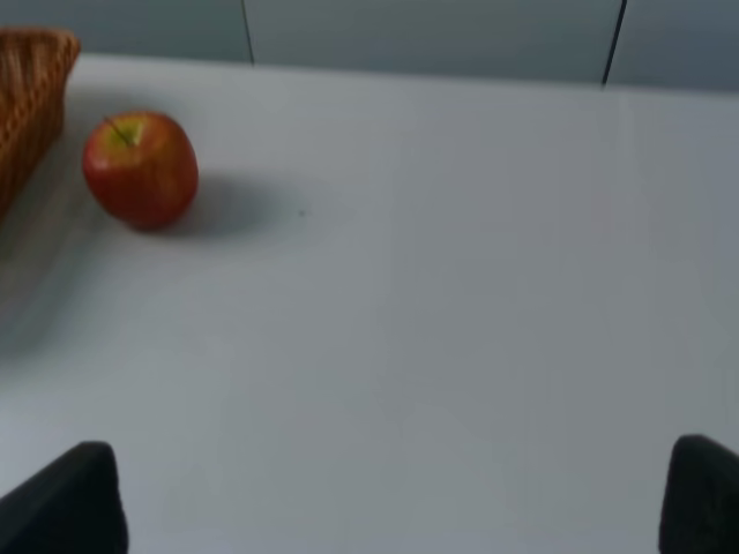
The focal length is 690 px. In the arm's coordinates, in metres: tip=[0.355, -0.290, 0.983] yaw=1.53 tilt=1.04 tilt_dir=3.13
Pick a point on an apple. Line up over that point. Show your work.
Apple: pixel (140, 170)
Spot straight below the gripper: below the image
Offset right in the image ≈ -0.174 m
Offset up in the image ≈ 0.307 m
Image right, in the arm's axes = (cos(yaw), sin(yaw)) = (cos(1.53), sin(1.53)) = (0.041, 0.999)
Image up, in the arm's axes = (-sin(yaw), cos(yaw)) = (-0.999, 0.041)
Move = offset right × image right + offset up × image up = -0.174 × (0.041, 0.999) + 0.307 × (-0.999, 0.041) = (-0.314, -0.161) m
Target = tip + move = (0.355, -0.290) + (-0.314, -0.161) = (0.041, -0.451) m
Length of the move = √((-0.314)² + (-0.161)²) = 0.353 m
Already lined up (within 0.02 m)? 0.353 ≥ 0.02, so no
